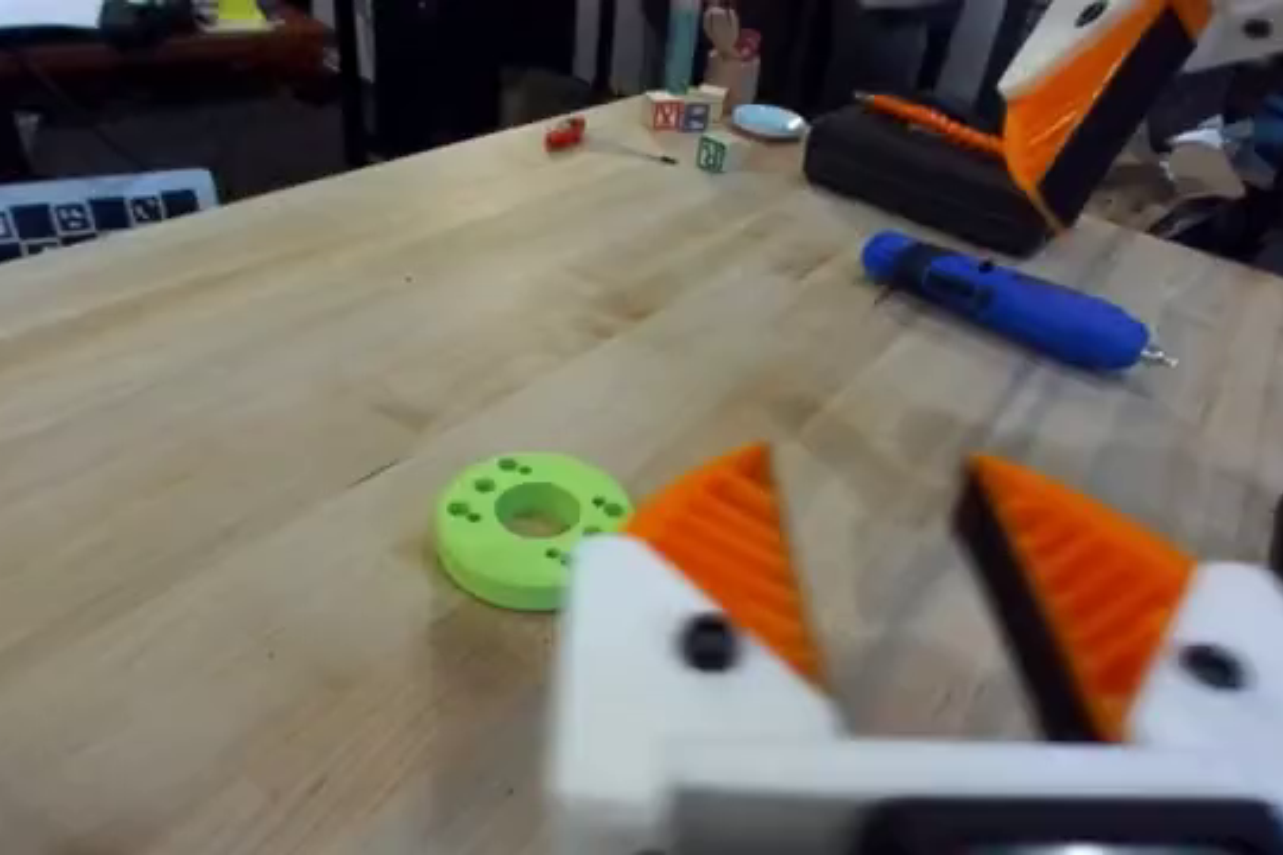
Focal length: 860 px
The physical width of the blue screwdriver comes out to 48 millimetres.
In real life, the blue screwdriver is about 204 millimetres long.
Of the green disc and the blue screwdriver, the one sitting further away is the blue screwdriver.
